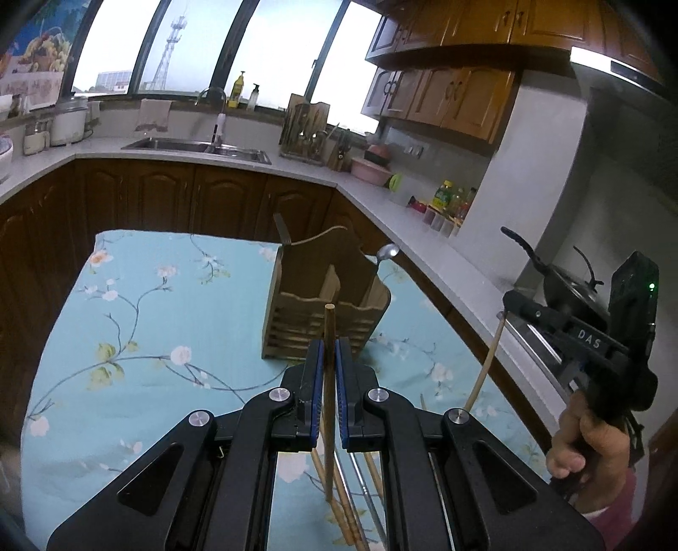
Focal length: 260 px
<question>From this vantage point, how far off is the spot at (127, 432), in cm? Round it. Digits only.</question>
<answer>18</answer>
<question>From this vantage point, how far off is the spot at (233, 166), in cm? Round it. Digits only.</question>
<answer>109</answer>
<question>From this vantage point, how far off is the spot at (233, 264), in cm? Round it. Digits only.</question>
<answer>51</answer>
<question>From this vantage point, how far off is the spot at (324, 91), in cm? Round it. Digits only.</question>
<answer>158</answer>
